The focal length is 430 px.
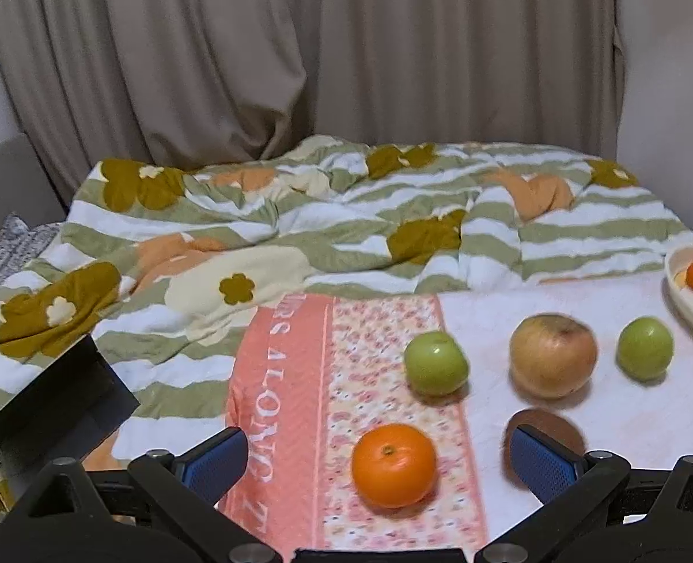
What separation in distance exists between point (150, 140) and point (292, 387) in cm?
126.9

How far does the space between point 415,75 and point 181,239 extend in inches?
37.10

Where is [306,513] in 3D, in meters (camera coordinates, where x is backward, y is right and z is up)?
(-0.267, -0.030, -0.159)

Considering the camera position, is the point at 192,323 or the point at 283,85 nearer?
the point at 192,323

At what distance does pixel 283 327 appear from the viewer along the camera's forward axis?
0.421m

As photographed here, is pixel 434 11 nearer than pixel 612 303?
No

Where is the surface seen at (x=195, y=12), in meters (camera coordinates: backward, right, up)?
(-1.093, -0.477, 0.845)

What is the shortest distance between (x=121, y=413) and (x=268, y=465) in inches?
17.63

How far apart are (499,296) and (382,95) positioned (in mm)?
1171

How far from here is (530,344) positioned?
300 millimetres

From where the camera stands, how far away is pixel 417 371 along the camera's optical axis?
0.321m

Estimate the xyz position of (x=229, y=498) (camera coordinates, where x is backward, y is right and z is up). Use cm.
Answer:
(-24.8, -7.9, -13.8)

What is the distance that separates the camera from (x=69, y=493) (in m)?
0.077

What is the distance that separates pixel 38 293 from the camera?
2.596 feet

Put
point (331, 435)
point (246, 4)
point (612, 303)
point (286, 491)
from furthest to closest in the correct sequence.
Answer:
point (246, 4)
point (612, 303)
point (331, 435)
point (286, 491)

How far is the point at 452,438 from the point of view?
0.995 feet

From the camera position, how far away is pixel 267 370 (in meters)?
0.368

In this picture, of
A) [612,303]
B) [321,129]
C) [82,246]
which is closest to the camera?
[612,303]

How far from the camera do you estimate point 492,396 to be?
329mm

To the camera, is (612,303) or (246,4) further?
(246,4)

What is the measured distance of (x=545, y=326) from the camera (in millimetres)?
303

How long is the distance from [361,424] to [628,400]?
9.04 inches

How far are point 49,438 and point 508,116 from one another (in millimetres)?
1624
